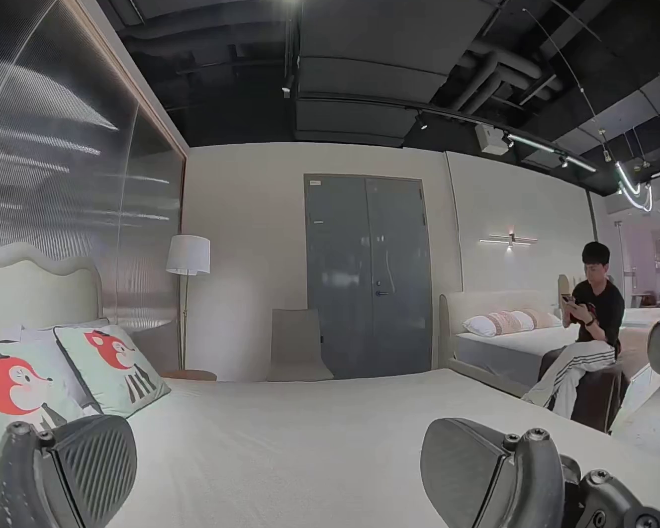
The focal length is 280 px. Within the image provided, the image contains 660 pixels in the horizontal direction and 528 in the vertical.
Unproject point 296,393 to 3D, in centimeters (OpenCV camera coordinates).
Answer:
(-13.4, 56.0, 113.0)

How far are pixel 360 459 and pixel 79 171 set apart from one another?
1.881 meters

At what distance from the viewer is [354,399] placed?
105.6cm

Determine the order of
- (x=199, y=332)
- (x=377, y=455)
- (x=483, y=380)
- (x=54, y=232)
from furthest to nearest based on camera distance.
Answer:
(x=199, y=332) > (x=483, y=380) > (x=54, y=232) > (x=377, y=455)

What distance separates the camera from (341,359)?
2937 millimetres

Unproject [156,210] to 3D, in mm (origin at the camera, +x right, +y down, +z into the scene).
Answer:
(-1555, -528, 2225)

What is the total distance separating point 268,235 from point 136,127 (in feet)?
5.603

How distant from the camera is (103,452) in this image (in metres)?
0.061

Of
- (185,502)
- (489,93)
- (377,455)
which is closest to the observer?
(185,502)

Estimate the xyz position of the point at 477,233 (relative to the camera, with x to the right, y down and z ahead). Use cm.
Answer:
(193.1, -41.3, 340.3)

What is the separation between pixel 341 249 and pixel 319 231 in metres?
0.314

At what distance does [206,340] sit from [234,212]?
1.427 meters

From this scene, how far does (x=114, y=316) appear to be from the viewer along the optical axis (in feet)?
4.770

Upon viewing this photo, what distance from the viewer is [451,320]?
2.958 meters

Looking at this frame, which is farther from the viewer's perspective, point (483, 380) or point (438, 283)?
point (438, 283)

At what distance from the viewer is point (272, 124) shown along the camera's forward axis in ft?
10.402

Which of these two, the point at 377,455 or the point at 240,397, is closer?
the point at 377,455

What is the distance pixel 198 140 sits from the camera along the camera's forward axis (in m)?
3.002

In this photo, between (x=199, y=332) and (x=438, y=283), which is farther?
(x=438, y=283)

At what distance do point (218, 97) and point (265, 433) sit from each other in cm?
382.8

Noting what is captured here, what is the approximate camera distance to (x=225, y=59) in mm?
2701

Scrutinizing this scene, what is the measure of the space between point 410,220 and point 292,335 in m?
2.017

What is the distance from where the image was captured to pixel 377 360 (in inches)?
118.73
